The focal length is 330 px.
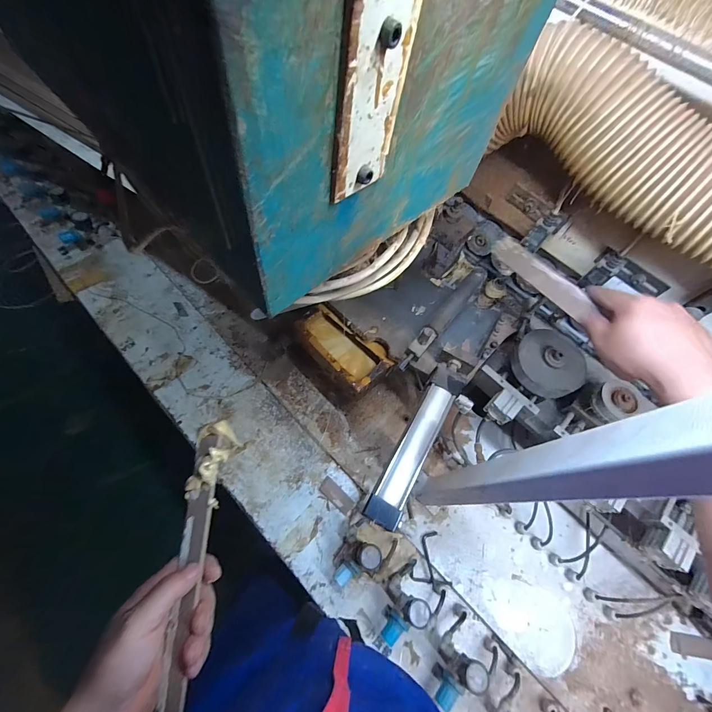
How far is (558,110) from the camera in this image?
376 millimetres

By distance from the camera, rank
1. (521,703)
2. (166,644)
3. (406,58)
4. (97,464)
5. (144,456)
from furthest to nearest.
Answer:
(144,456) → (97,464) → (521,703) → (166,644) → (406,58)

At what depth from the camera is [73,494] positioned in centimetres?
135.9

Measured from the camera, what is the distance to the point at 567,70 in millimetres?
354

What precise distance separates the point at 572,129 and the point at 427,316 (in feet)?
1.083

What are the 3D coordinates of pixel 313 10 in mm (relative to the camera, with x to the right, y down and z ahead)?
(-17, -135, 128)

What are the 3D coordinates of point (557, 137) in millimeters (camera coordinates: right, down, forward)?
(242, -262, 394)

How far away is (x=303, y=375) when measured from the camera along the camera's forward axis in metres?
0.793

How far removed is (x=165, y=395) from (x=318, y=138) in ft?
2.461

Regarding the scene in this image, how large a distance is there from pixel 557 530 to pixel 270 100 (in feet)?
2.789

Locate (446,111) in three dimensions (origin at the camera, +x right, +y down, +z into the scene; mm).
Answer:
(67, -181, 243)

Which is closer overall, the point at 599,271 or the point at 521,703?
the point at 599,271

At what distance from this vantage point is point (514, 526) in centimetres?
68.5

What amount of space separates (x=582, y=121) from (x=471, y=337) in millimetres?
341

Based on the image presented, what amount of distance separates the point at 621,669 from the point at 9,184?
2.069 metres

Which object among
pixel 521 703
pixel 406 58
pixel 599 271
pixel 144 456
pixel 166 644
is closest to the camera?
pixel 406 58

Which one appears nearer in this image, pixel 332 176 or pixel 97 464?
pixel 332 176

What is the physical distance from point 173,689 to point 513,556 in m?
0.613

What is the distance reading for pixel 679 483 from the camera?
18.0 cm

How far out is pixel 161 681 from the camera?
1.020ft

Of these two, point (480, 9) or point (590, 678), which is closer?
point (480, 9)

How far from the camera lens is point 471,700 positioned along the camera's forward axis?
0.579 meters

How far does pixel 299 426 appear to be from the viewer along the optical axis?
74.9 cm
